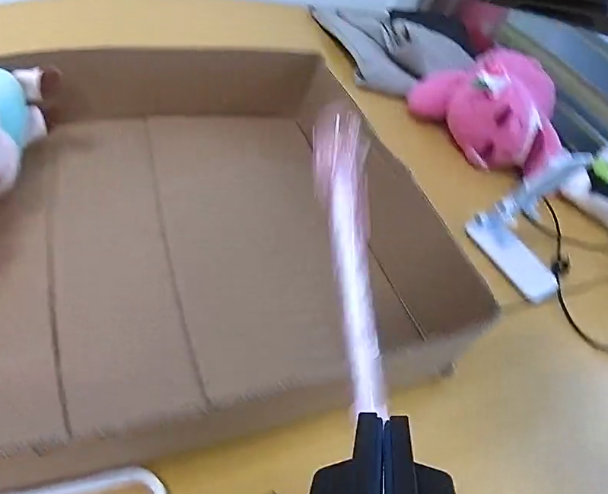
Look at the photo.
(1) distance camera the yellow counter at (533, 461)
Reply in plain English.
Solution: Around 31.4 centimeters.
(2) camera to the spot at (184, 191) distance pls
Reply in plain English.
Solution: It's 40.6 centimeters away.
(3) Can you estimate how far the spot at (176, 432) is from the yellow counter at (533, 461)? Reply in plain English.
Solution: approx 27.3 centimeters
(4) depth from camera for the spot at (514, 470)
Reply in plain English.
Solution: The spot at (514, 470) sits about 30.5 centimeters away.
